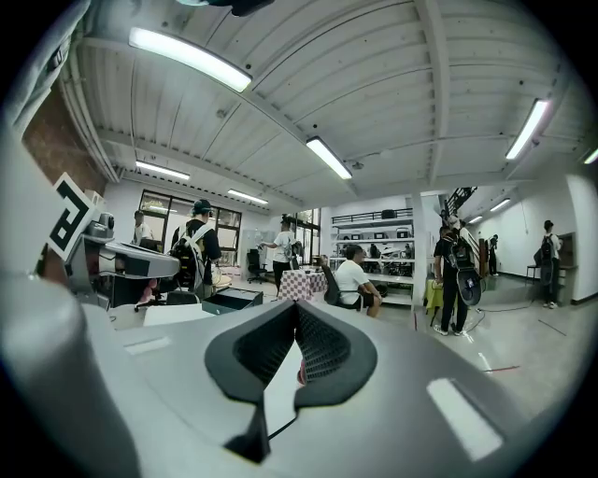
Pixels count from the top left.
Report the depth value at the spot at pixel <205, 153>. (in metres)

Roughly 2.26 m from the viewpoint.

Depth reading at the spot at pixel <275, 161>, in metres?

The depth is 2.63 m.

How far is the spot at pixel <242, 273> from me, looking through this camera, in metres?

Around 4.63 m.

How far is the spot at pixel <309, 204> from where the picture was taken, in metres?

Estimated at 4.73 m.

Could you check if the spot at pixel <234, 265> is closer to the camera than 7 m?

yes

